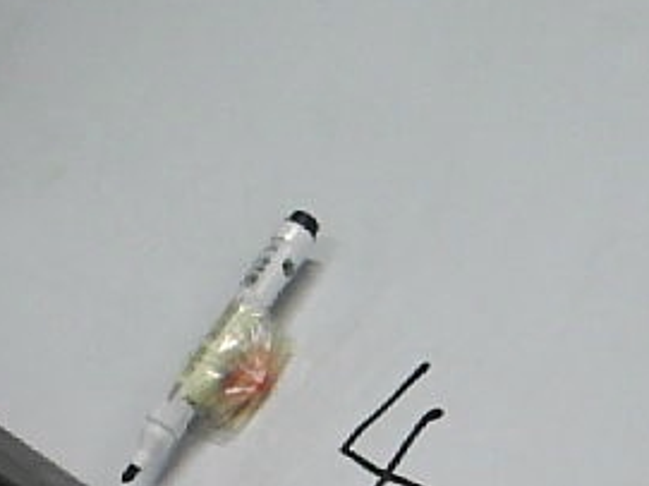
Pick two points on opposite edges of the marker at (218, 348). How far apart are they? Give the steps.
True size ≈ 12.8 cm
Endpoints: (126, 481), (311, 216)
Apparent size = √((311 - 126)² + (481 - 216)²) = 323 px
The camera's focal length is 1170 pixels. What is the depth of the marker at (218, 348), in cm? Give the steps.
Depth = focal length · true size / apparent size = 1170 · 12.8 / 323 = 46.4 cm
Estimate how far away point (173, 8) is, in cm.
64.4
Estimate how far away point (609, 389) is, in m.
0.377
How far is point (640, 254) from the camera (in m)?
0.398
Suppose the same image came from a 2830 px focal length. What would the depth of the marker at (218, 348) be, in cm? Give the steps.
Depth = focal length · true size / apparent size = 2830 · 12.8 / 323 = 112.1 cm
